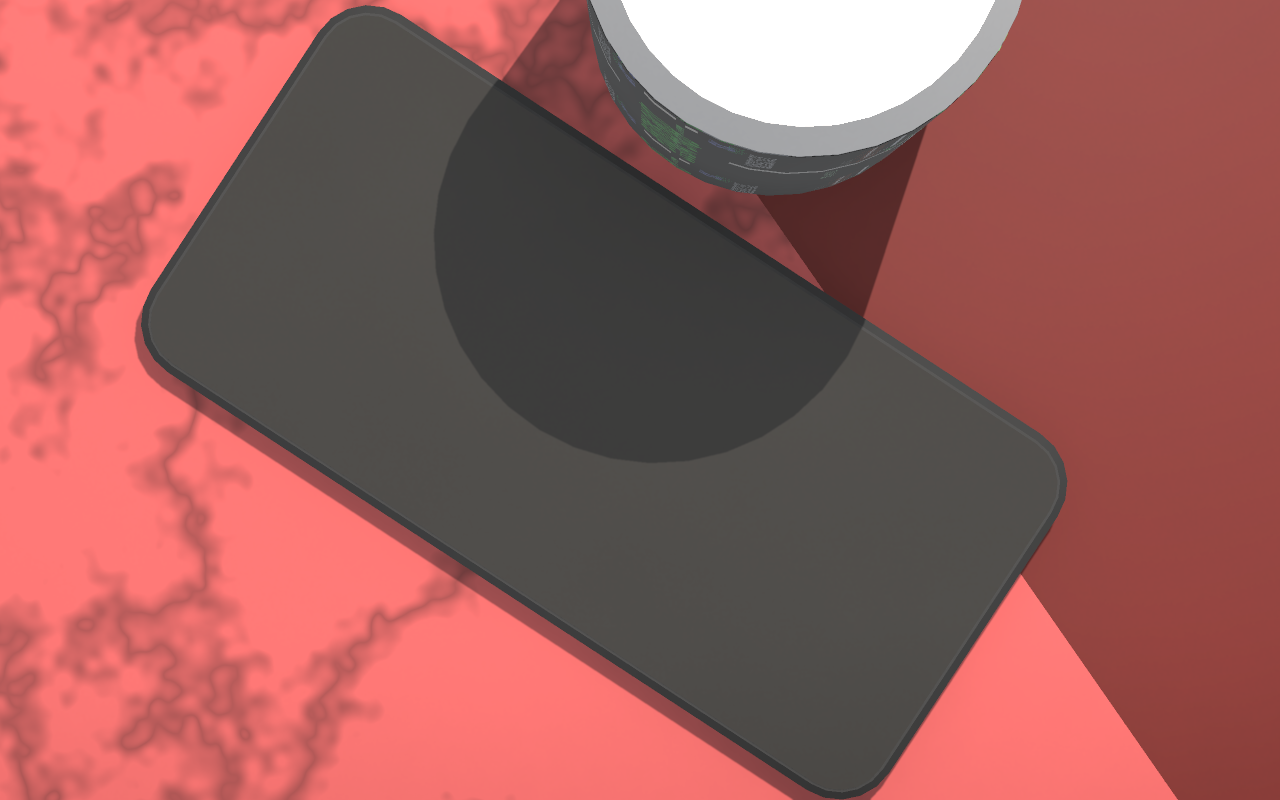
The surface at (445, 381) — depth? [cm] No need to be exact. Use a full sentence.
The z-distance from the camera to the surface at (445, 381) is 57 cm.

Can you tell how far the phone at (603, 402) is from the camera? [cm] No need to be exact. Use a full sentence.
The camera sees the phone at (603, 402) at a depth of 57 cm.

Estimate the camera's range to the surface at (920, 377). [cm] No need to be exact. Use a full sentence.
As far as I can tell, the surface at (920, 377) is 57 cm from the camera.

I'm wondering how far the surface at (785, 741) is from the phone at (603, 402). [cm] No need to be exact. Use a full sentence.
Going straight from the phone at (603, 402) to the surface at (785, 741) covers 7 cm.

